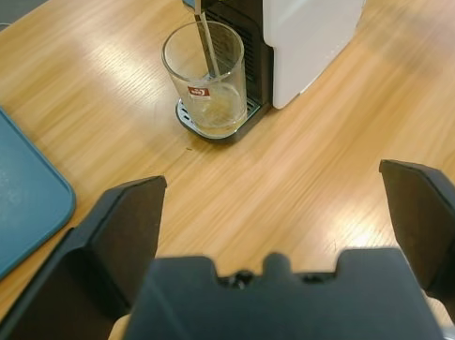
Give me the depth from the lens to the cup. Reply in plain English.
Around 29.8 cm.

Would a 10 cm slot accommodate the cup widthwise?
yep

